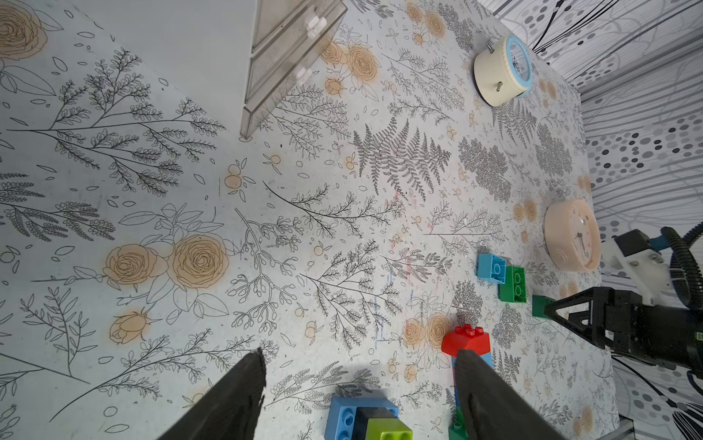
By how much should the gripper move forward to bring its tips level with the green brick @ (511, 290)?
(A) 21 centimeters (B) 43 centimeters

(A) 21 centimeters

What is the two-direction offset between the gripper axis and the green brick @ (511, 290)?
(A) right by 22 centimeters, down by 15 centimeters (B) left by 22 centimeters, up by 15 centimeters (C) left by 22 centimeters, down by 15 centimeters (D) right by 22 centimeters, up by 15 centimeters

(A) right by 22 centimeters, down by 15 centimeters

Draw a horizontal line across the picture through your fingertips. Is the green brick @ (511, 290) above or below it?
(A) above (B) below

(A) above

